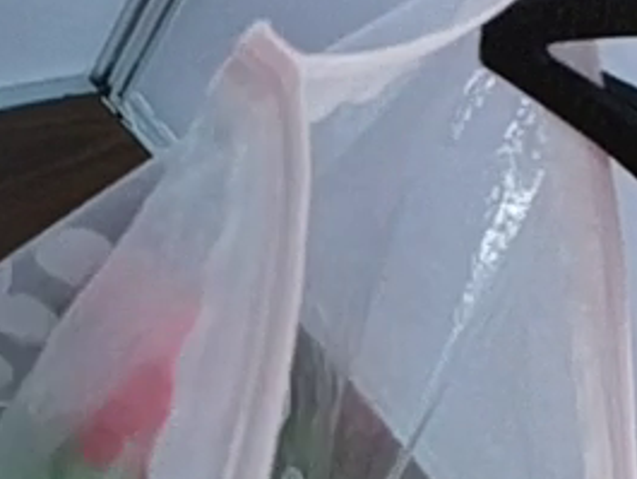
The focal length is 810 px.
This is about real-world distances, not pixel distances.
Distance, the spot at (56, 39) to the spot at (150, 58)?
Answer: about 9.5 cm
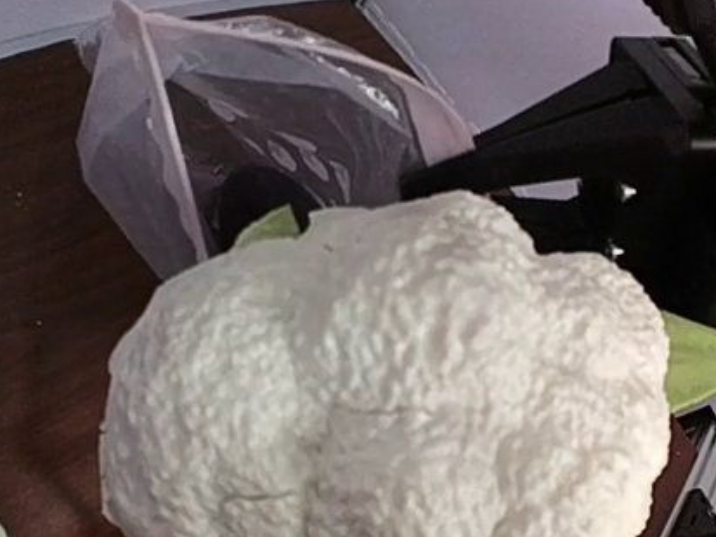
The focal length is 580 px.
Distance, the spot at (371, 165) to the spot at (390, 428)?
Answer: about 10.5 cm
